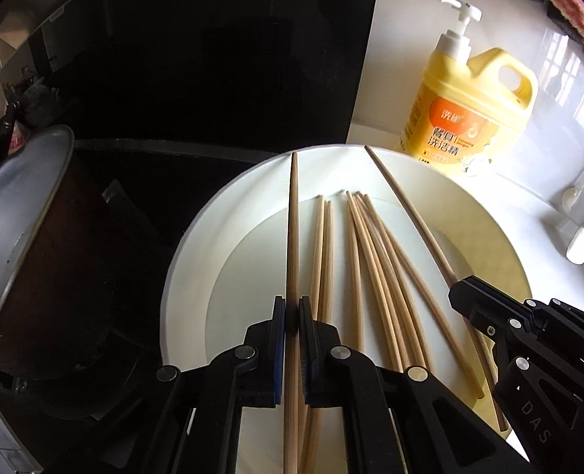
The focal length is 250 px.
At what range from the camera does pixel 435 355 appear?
0.540 feet

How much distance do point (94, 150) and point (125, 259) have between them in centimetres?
32.7

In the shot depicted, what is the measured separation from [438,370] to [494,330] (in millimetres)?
100

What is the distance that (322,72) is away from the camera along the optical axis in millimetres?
205

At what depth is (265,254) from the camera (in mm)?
208

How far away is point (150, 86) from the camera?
0.790ft

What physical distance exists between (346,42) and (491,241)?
230 millimetres

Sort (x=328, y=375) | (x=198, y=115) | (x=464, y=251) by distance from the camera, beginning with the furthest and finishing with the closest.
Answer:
(x=198, y=115), (x=464, y=251), (x=328, y=375)

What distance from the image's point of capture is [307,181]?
0.225m

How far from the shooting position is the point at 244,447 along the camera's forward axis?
0.389ft

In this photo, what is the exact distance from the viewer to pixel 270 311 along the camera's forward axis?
0.597ft

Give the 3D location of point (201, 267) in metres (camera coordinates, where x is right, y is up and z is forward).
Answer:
(-0.064, -0.021, 0.167)

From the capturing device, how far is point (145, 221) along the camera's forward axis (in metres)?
0.208

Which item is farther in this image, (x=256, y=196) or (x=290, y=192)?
(x=256, y=196)

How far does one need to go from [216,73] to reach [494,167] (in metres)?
0.346

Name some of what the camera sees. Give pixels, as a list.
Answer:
- white bowl [507,254]

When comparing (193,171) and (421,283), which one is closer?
(421,283)

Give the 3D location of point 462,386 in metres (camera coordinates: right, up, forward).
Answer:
(0.144, -0.126, 0.146)
